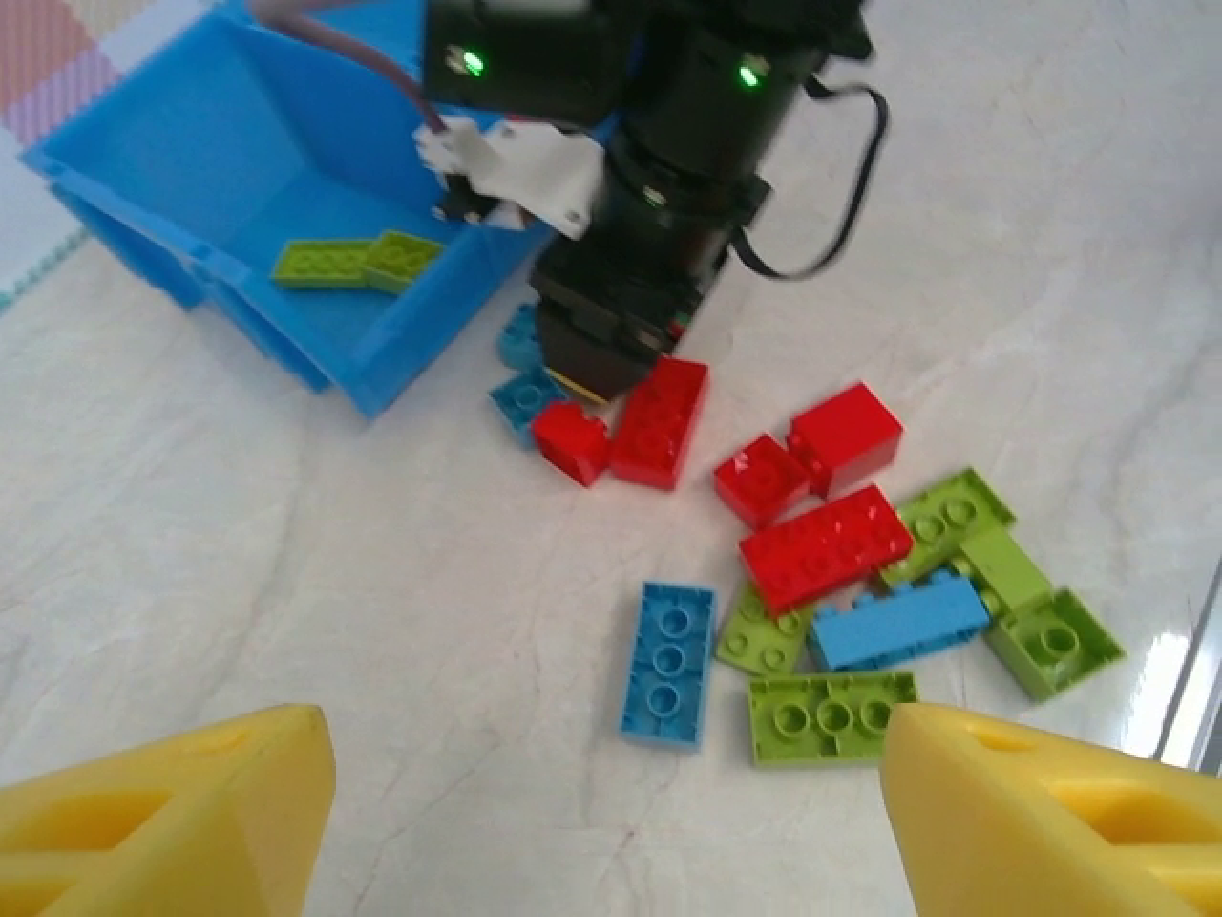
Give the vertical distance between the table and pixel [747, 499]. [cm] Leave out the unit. 2.1
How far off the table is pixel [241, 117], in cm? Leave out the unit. 6.1
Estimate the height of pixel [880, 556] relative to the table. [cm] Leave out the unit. 3.4
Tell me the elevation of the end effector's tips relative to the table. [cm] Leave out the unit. 22.9
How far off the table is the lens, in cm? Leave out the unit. 32.6
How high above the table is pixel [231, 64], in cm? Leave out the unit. 8.9
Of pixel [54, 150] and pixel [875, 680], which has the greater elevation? pixel [54, 150]
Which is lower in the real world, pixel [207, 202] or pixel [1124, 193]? pixel [1124, 193]
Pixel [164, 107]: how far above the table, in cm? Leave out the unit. 9.2
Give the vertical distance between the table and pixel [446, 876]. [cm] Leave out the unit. 0.0
